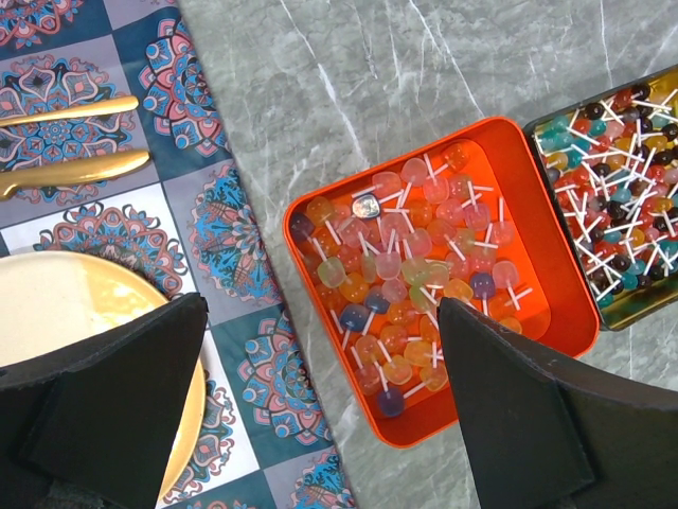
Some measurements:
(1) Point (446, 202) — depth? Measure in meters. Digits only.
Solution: 0.337
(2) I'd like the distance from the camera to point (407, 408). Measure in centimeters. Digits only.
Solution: 32.8
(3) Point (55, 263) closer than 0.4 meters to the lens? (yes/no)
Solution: yes
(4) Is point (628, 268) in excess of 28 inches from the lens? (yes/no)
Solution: no
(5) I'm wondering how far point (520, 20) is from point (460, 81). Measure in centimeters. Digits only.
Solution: 8.0
